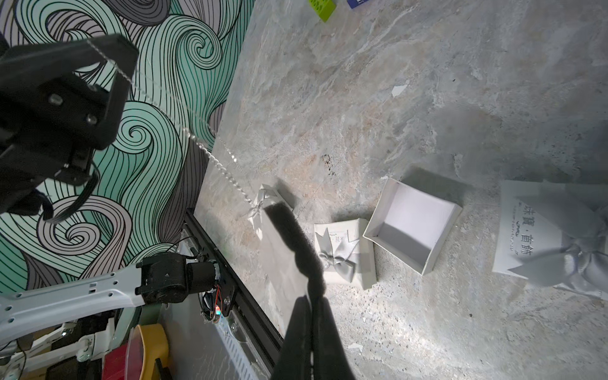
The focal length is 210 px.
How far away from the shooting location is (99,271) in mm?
611

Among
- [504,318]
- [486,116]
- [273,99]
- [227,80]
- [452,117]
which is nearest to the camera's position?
[504,318]

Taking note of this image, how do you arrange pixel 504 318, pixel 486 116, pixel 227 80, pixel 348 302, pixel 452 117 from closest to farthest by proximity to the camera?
pixel 504 318, pixel 486 116, pixel 452 117, pixel 348 302, pixel 227 80

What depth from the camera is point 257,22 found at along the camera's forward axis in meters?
0.623

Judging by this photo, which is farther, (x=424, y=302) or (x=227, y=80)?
(x=227, y=80)

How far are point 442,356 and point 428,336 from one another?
0.70 inches

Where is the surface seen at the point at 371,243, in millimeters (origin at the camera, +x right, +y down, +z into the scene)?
(79, 66, 272)

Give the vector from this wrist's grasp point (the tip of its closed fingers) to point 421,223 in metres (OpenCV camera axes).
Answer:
(0.127, -0.013, 0.149)

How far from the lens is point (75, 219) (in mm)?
553

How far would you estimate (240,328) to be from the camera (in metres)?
0.411

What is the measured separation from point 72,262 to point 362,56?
2.775ft

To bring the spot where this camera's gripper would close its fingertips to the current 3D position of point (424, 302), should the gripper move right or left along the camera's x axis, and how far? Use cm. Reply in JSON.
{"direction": "right", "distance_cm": 12.2}

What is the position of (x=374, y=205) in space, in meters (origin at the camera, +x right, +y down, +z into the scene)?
(0.086, 0.022, 0.284)

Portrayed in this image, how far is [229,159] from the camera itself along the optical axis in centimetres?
58.3

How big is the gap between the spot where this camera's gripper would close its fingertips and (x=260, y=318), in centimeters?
35.0

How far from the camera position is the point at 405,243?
0.822 ft

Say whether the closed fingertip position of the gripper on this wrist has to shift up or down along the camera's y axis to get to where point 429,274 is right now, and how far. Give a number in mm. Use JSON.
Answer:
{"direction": "down", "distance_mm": 36}

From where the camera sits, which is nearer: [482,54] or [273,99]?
[482,54]

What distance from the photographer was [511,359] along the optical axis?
0.591 feet

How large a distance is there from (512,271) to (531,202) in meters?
0.060

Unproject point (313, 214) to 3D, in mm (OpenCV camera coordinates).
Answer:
(7, 40, 351)

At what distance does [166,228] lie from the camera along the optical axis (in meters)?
0.693

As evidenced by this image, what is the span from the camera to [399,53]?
0.301m

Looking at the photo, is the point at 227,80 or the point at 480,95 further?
the point at 227,80

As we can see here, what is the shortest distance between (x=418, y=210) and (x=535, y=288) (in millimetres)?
108

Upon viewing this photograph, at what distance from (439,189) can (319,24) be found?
38.2 centimetres

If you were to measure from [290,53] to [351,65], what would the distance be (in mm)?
189
